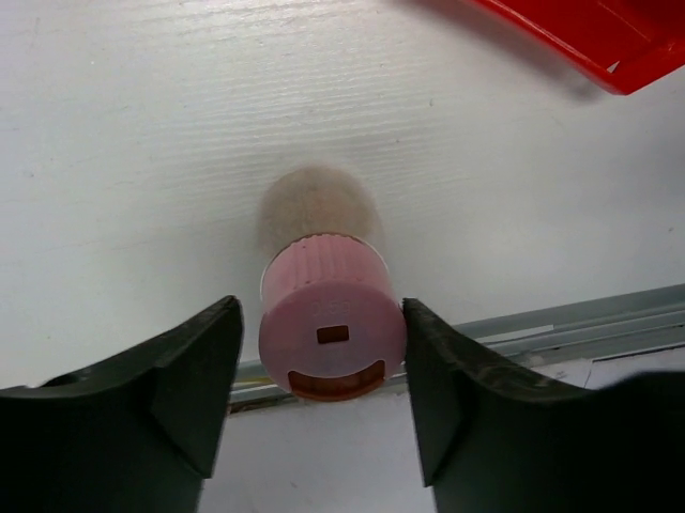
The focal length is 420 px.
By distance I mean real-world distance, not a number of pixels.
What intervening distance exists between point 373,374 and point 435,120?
0.134 m

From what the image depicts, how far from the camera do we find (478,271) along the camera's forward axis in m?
0.249

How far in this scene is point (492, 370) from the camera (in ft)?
0.266

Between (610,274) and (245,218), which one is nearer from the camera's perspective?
(245,218)

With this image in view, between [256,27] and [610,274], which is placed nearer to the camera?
[256,27]

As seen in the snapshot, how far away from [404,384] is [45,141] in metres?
0.245

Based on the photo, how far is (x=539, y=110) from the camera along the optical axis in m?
0.210

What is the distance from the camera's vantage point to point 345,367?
13.3 cm

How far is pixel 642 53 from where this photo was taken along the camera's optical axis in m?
0.164

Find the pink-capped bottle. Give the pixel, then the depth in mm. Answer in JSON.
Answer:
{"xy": [333, 332], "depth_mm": 127}

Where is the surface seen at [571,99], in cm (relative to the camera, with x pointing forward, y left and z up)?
(20.9, -11.9, 8.1)

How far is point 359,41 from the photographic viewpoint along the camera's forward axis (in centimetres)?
18.9

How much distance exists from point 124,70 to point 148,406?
16.6 cm

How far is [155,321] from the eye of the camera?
0.244 m

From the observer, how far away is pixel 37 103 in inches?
7.41

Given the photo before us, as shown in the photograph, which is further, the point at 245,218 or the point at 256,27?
the point at 245,218

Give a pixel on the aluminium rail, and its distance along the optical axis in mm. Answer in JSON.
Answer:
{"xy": [599, 326], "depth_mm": 276}

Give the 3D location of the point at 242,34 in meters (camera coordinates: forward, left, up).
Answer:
(0.184, 0.041, 0.100)

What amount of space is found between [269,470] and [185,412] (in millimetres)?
233
